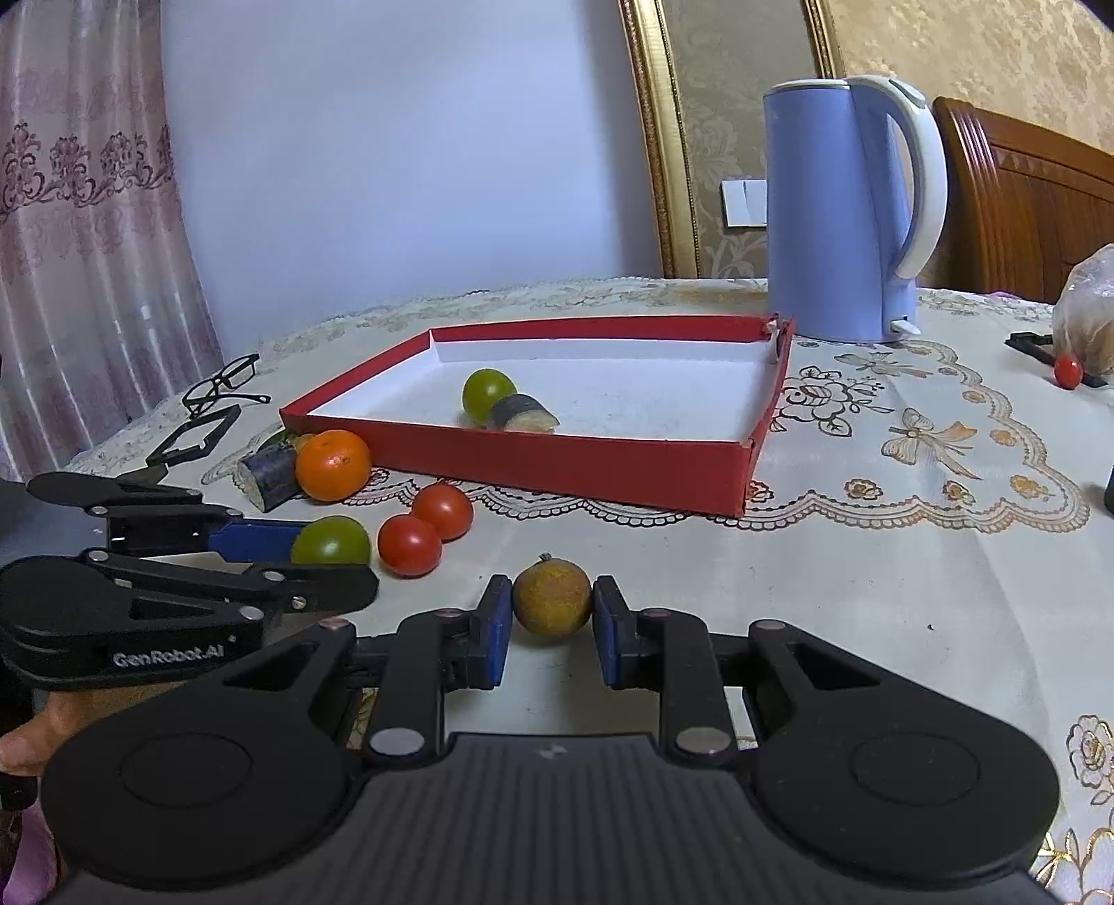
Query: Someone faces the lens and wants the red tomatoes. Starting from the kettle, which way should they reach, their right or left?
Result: right
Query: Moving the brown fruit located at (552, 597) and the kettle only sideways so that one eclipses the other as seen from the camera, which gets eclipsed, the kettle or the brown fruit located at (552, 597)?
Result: the kettle
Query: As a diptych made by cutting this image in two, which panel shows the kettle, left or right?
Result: right
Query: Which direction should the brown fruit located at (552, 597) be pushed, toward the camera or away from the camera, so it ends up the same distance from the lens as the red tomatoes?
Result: away from the camera
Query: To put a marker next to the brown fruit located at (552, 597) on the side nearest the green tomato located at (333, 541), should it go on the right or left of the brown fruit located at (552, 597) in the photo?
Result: left
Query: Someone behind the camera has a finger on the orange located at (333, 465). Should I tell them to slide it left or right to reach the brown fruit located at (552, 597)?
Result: right
